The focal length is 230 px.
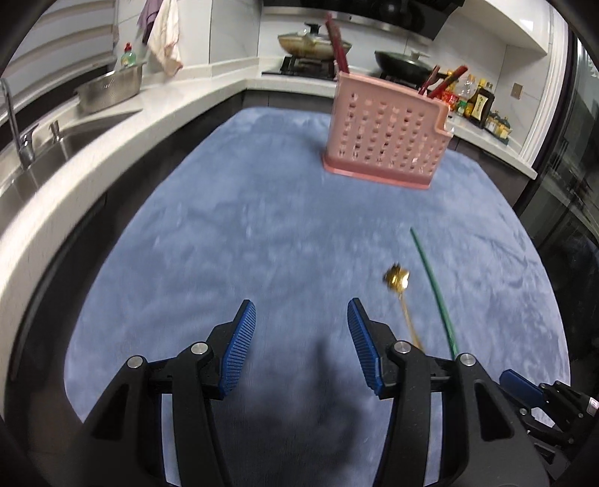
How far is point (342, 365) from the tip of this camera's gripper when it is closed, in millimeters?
73

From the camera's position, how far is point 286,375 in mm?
149

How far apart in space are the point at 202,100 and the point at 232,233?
37.9 cm

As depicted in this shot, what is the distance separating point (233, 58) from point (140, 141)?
0.770 metres

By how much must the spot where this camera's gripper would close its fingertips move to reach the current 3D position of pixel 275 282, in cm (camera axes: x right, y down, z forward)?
(-2.2, -0.1, 7.0)

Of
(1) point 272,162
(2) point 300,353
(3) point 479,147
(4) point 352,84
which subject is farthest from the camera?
(3) point 479,147

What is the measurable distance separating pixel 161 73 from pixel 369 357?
99.3cm

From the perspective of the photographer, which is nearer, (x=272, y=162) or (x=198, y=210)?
(x=198, y=210)

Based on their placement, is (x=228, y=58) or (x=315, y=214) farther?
(x=228, y=58)

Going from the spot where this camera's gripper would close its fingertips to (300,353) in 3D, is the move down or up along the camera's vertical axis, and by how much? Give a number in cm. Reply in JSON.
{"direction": "down", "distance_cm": 4.9}

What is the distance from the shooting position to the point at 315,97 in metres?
0.647

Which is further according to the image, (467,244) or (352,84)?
(467,244)

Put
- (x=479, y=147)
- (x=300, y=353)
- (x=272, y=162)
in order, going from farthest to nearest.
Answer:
(x=479, y=147) > (x=272, y=162) > (x=300, y=353)

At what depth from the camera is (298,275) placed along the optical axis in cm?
20.8

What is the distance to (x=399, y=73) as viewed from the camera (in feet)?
2.309

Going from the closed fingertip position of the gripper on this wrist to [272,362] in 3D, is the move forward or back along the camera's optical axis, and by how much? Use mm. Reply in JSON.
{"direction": "forward", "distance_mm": 24}

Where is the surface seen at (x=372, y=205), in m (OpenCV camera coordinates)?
(0.094, -0.050, 0.287)

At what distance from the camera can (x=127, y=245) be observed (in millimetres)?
206

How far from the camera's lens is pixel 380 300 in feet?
0.651

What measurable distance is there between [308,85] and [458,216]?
0.597m

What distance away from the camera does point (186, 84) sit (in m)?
0.534

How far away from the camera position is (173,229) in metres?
0.227

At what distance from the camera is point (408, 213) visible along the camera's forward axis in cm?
28.5

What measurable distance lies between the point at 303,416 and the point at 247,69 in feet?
3.788

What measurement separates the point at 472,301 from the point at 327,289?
0.174 metres

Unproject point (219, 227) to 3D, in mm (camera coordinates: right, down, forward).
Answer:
(-86, -16, 235)

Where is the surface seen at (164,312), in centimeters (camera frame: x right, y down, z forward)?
(-11.6, 5.9, 16.7)
